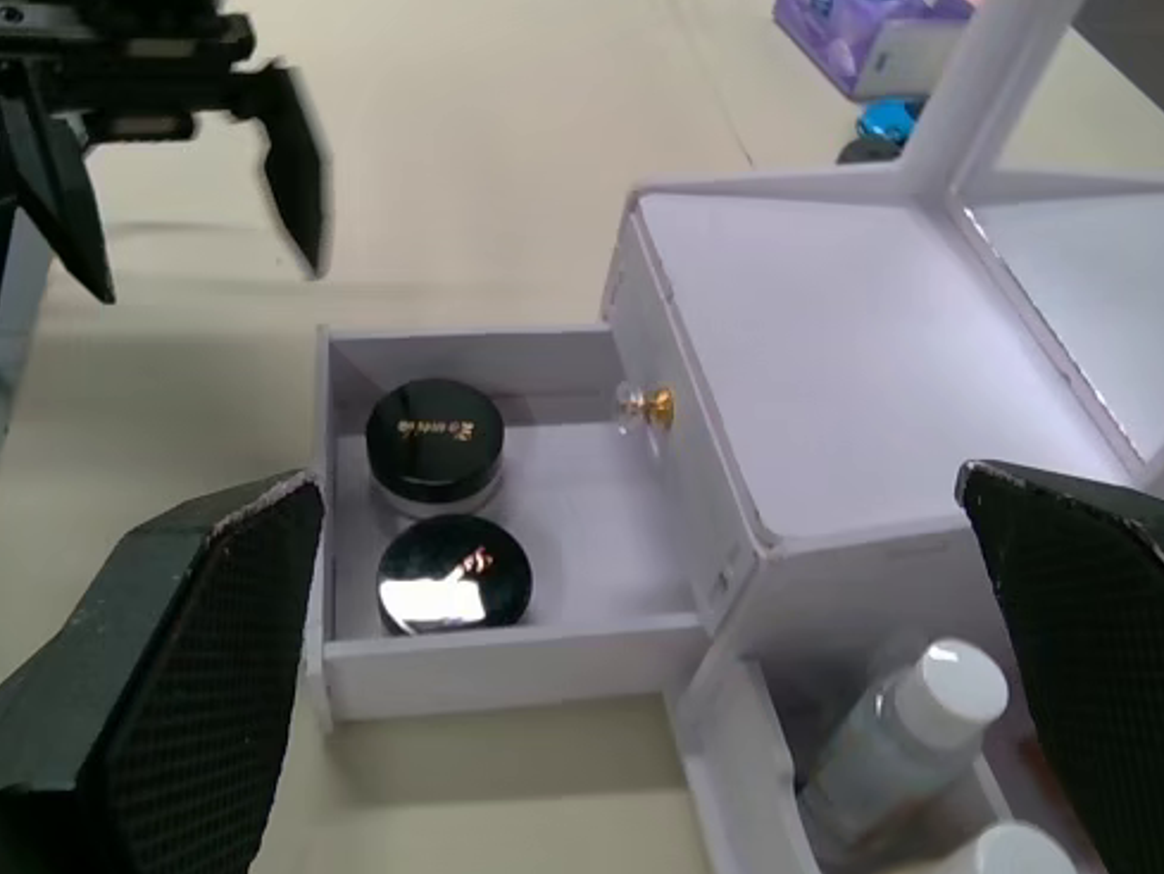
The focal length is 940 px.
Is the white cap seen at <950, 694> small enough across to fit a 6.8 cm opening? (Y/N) Y
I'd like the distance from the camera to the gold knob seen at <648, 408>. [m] roughly 0.310 m
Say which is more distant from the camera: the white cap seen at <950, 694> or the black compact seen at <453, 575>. the black compact
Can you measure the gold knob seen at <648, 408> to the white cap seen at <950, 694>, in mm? roughly 126 mm
